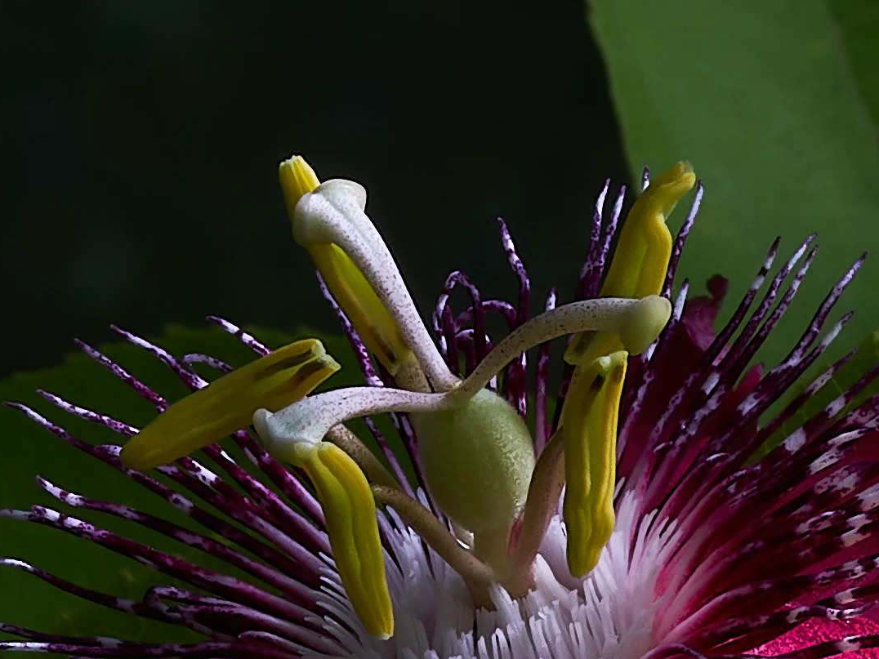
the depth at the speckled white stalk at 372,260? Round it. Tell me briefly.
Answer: The speckled white stalk at 372,260 lies at roughly 12 centimeters from the camera.
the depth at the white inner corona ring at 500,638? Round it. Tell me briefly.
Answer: The white inner corona ring at 500,638 lies at roughly 12 centimeters from the camera.
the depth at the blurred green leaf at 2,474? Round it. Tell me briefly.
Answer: The blurred green leaf at 2,474 lies at roughly 17 centimeters from the camera.
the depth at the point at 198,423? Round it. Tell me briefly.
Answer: The point at 198,423 lies at roughly 12 centimeters from the camera.
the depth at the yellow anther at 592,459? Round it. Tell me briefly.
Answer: The yellow anther at 592,459 lies at roughly 12 centimeters from the camera.
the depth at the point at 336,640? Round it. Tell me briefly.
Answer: The point at 336,640 lies at roughly 13 centimeters from the camera.
